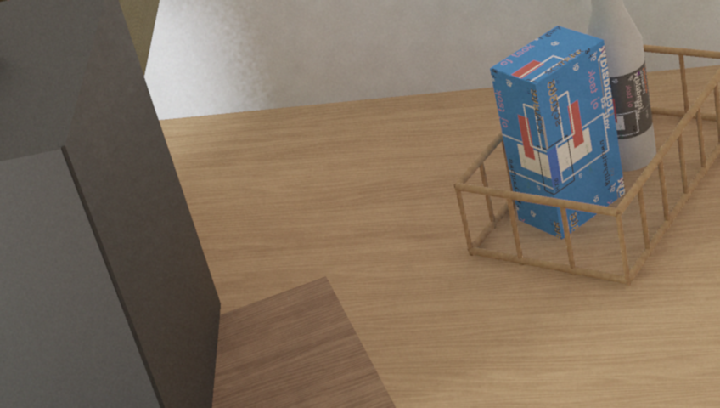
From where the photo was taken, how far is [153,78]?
6.006ft

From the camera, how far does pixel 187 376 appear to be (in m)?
1.297

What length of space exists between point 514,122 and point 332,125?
37.7 centimetres

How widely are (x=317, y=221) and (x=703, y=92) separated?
1.405 ft

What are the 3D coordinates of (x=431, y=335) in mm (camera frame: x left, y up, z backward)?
(-68, -124, -1390)

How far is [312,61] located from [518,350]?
56.6 centimetres

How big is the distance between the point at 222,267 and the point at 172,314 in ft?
0.898

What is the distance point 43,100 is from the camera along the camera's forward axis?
1.130m

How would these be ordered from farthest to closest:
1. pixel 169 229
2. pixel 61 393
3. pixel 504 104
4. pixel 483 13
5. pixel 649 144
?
pixel 483 13, pixel 649 144, pixel 504 104, pixel 169 229, pixel 61 393

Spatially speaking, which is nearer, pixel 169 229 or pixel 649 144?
pixel 169 229

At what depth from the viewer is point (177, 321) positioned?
1.302 m

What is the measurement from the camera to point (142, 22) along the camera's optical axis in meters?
1.441

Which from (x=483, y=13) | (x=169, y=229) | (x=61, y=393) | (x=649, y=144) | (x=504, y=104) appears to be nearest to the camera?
(x=61, y=393)

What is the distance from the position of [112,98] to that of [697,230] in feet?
1.920

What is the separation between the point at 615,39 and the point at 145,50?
1.521ft

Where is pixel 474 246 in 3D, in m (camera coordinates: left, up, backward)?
(-0.115, -0.042, -1.479)

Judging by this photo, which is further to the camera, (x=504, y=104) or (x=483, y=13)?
(x=483, y=13)

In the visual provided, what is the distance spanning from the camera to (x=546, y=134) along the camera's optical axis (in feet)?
4.609

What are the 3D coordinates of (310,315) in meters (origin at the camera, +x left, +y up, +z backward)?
(0.049, -0.110, -1.455)

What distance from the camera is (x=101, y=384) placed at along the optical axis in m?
1.180

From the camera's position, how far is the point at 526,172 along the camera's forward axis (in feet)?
4.783

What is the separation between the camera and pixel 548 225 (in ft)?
4.843
